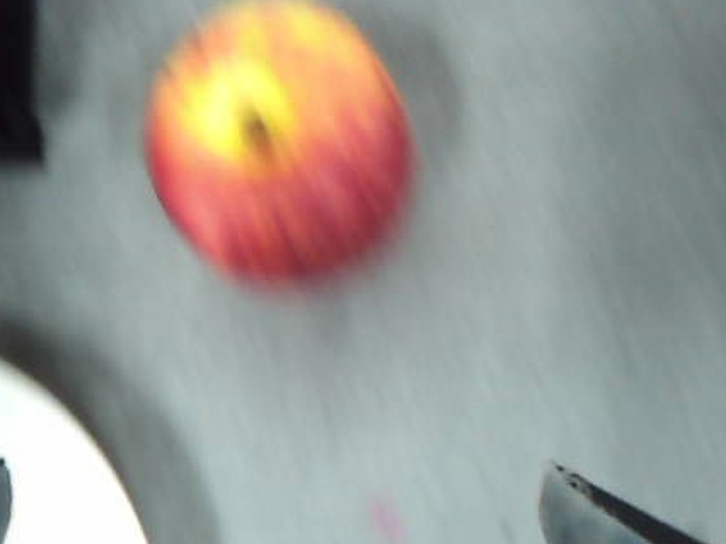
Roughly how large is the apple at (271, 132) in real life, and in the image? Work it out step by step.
Actual span ≈ 7.6 cm
Edge pixels: (192, 35), (367, 251)
Span in pixels = √((367 − 192)² + (251 − 35)²) = 278 px
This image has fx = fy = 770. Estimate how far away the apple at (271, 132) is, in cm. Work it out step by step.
Depth = focal length × actual span / span in pixels = 770 × 7.6 / 278 = 21.1 cm
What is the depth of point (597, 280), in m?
0.237
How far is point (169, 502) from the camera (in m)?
0.254
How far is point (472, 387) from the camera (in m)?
0.240
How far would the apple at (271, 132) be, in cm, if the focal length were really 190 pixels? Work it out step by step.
Depth = focal length × actual span / span in pixels = 190 × 7.6 / 278 = 5.2 cm
